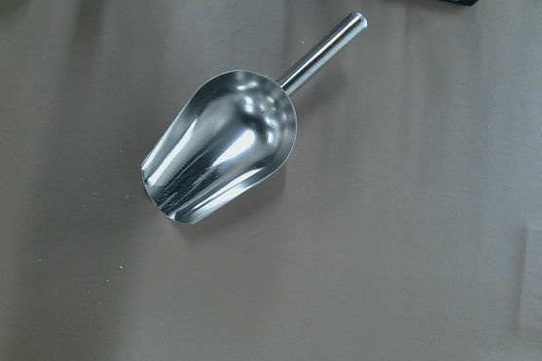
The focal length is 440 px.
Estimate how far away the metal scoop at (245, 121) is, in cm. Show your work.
Physical span ≈ 23.7 cm
Edge pixels: (159, 208), (355, 12)
Apparent span = sqrt((355 - 159)^2 + (208 - 12)^2) = 277 px
Distance from the camera = focal length * physical span / apparent span = 440 * 23.7 / 277 = 37.6 cm
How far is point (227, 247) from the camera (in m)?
0.40
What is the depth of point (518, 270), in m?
0.42
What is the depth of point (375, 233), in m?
0.41
